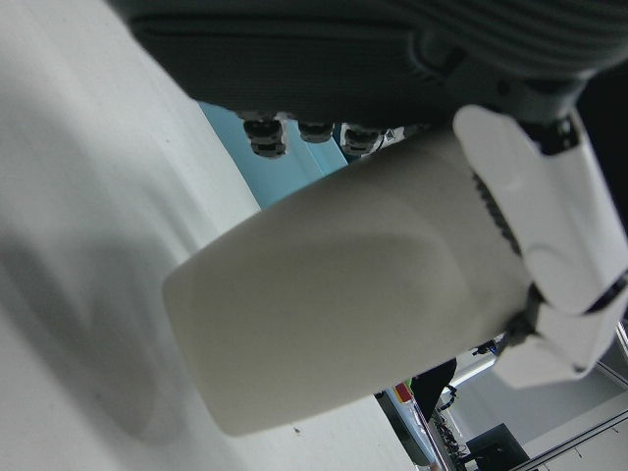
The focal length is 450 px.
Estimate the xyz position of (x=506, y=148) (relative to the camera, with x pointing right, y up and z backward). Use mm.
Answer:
(32, 14, -76)

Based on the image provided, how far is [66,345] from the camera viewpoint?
0.404 feet

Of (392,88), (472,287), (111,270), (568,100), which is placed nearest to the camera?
(568,100)

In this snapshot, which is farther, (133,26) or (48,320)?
(48,320)

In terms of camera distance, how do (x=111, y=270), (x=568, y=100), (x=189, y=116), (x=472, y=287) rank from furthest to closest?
(x=189, y=116), (x=111, y=270), (x=472, y=287), (x=568, y=100)

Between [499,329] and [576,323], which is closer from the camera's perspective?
[576,323]

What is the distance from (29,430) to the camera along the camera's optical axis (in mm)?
99

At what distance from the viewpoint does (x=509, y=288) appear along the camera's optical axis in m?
0.107

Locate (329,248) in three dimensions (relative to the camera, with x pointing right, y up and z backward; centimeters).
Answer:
(0.3, -0.4, -11.3)

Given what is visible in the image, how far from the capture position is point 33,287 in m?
0.123

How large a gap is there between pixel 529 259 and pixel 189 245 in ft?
0.660

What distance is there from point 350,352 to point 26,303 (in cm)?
8.5

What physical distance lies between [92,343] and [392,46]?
117mm

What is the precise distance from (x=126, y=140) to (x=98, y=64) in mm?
62

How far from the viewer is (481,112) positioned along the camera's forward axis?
76 mm

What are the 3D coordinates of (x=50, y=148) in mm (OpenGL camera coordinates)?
(-99, 32, -170)

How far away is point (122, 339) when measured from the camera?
149mm

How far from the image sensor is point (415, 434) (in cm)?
67.3

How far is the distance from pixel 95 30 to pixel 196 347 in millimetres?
268

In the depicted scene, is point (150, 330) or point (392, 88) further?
point (150, 330)

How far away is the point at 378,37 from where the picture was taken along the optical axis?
2.89 inches

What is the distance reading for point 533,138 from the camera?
0.072m

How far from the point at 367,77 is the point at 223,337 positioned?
0.249 ft
